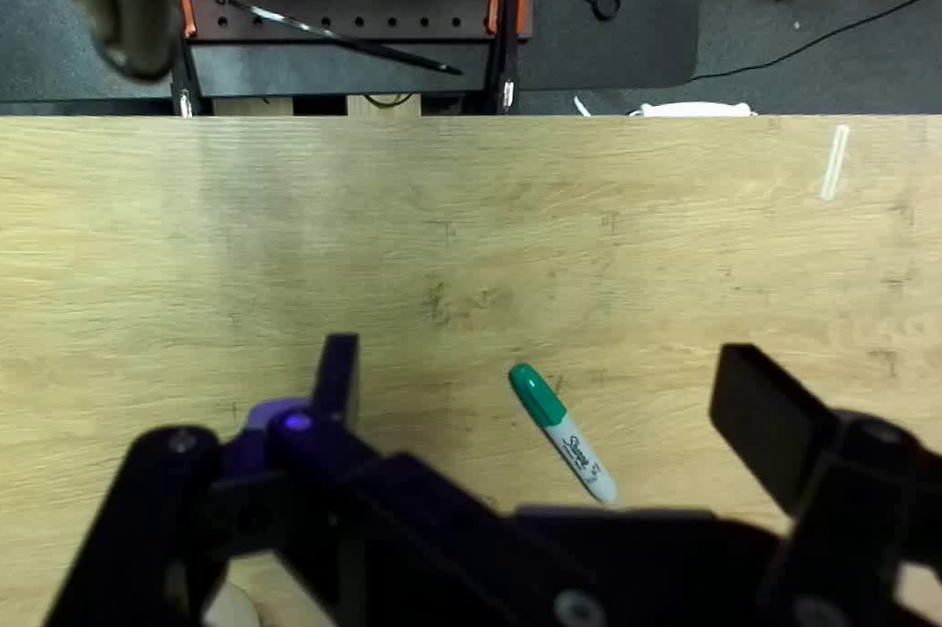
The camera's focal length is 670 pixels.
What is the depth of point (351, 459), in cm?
10.1
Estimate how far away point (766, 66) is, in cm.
146.6
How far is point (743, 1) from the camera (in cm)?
143.0
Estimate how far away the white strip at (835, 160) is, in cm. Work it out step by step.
Physical size ≈ 5.9 cm
Edge pixels: (826, 201), (844, 124)
Apparent size = √((844 - 826)² + (201 - 124)²) = 79 px
Depth = focal length · physical size / apparent size = 670 · 5.9 / 79 = 50.0 cm
